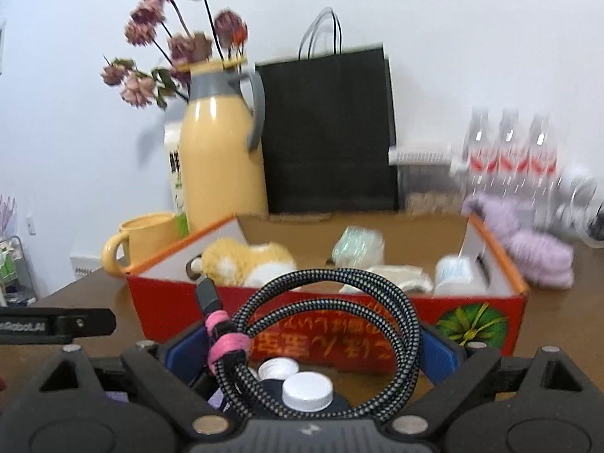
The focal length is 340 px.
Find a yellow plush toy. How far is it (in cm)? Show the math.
Position in the image: (231, 262)
Opposite edges: (193, 260), (296, 265)
Apparent size = sqrt((296 - 193)^2 + (265 - 260)^2) = 103 px
Real size: about 10.9 cm
Distance from the camera = focal length * real size / apparent size = 340 * 10.9 / 103 = 36.0 cm
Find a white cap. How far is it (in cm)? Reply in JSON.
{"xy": [307, 390], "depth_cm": 18.3}
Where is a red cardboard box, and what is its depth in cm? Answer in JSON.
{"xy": [338, 339], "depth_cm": 23.5}
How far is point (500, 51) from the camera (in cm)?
50.5
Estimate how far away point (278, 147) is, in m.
0.612
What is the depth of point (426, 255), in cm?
42.3
